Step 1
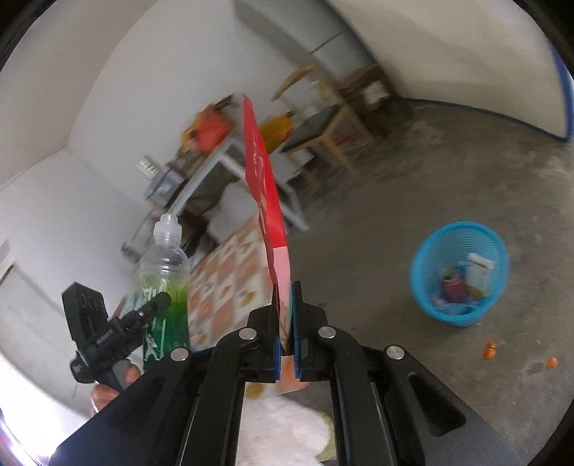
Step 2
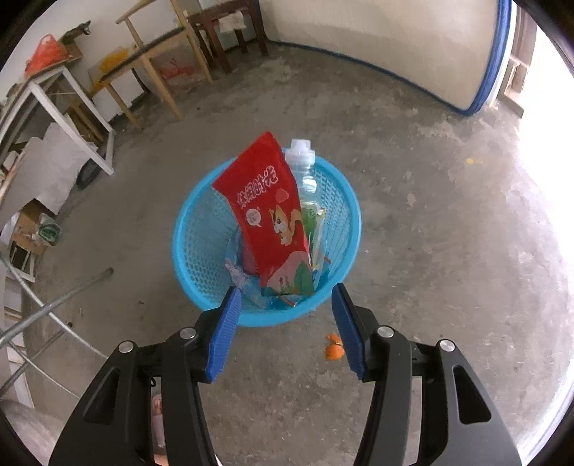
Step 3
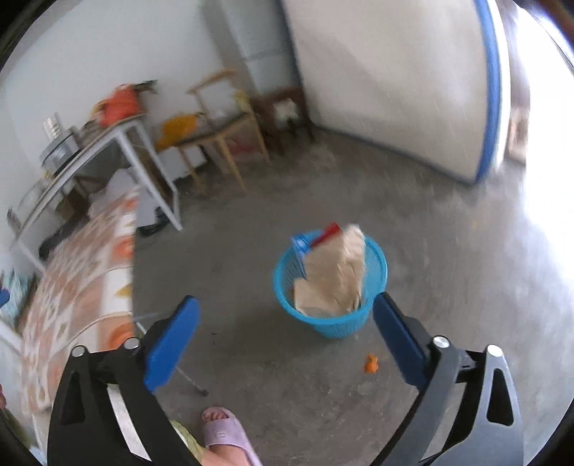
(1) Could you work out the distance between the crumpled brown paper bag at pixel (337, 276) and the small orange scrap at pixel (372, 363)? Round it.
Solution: 11in
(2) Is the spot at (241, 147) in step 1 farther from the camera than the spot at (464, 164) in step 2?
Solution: yes
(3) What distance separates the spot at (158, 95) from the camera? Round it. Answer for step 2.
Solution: 42in
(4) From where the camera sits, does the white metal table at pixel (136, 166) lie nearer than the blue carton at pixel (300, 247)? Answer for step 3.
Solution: no
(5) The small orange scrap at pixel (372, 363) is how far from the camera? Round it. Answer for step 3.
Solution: 18in
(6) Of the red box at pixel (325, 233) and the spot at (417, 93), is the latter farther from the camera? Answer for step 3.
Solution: yes
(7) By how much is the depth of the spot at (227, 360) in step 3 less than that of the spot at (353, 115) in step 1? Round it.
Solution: 22in
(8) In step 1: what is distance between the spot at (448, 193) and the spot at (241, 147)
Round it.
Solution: 54in
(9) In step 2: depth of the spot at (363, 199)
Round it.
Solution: 19in
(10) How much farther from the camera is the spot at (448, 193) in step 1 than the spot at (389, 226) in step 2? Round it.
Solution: 10in
